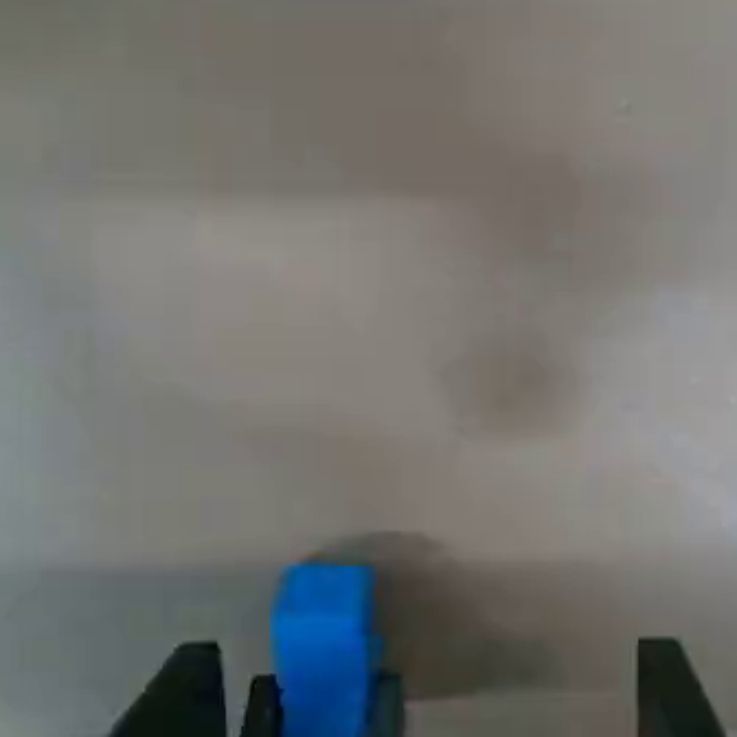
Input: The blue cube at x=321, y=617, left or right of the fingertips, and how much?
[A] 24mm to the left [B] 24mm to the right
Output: A
